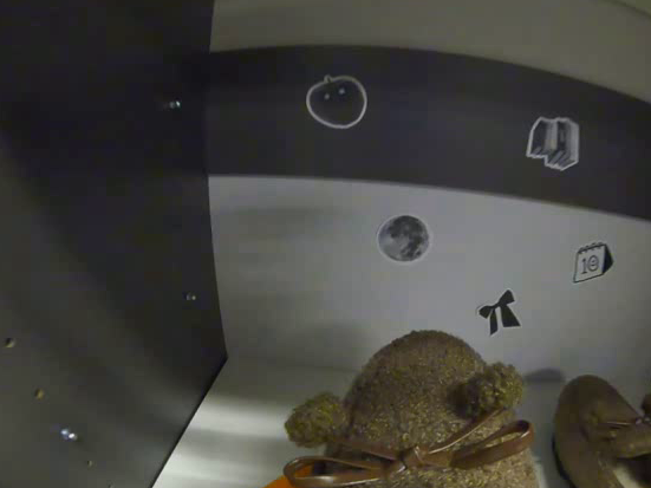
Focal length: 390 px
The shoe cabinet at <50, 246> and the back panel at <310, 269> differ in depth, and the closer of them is the shoe cabinet.
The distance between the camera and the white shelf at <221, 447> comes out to twenty-five centimetres.
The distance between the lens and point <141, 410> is twenty centimetres.
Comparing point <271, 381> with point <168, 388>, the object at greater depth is point <271, 381>.
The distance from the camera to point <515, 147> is twenty-five centimetres.
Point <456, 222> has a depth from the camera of twenty-eight centimetres.
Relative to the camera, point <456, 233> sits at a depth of twenty-eight centimetres.
